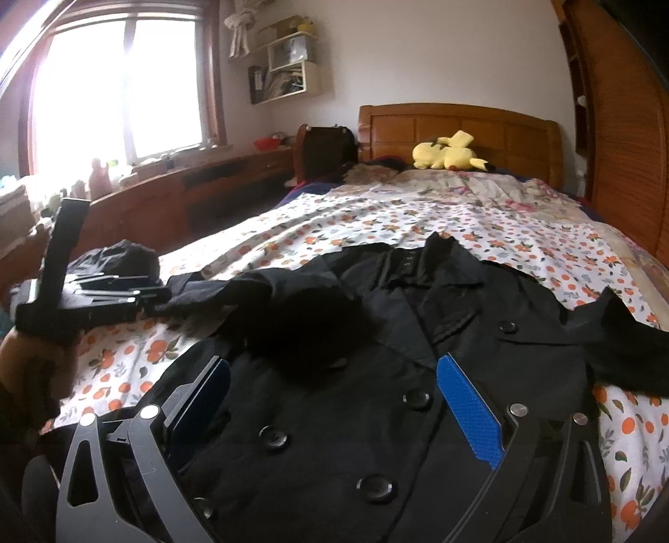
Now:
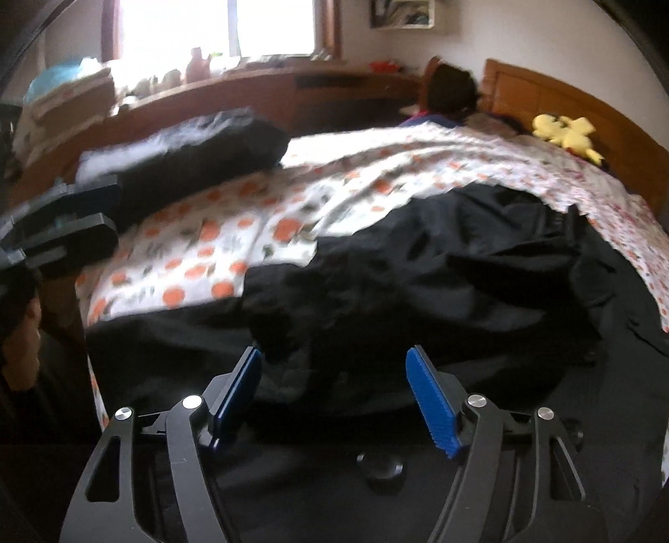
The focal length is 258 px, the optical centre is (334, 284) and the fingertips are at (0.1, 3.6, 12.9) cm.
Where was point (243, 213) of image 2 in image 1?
[128, 340]
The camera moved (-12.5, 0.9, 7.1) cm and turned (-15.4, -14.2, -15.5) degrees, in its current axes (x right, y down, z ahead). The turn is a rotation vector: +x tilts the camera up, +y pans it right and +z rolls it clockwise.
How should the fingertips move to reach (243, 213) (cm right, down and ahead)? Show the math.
In image 1: (128, 340)
Lens distortion: too large to triangulate
Estimated depth: about 30.6 cm
Right of the camera: about -11.7 cm
Down from the camera: about -9.1 cm
From the fingertips = (right, down, depth) - fingertips = (-11.7, -9.1, 30.6) - (0.1, 3.6, 12.9) = (-11.8, -12.7, 17.7) cm
Would closing now pinch that exact spot? no
